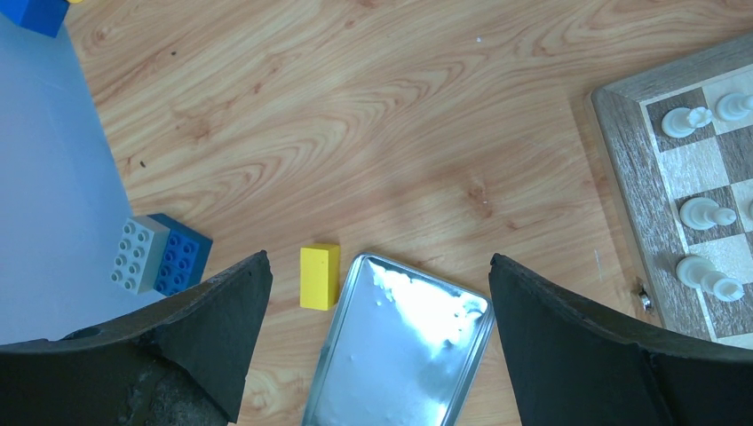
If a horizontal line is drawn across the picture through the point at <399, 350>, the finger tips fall above it.
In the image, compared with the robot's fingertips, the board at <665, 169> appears higher.
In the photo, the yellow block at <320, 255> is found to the left of the gripper.
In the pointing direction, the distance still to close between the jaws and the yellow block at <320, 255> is 0.087 metres.
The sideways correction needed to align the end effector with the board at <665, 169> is 0.176 metres to the right.
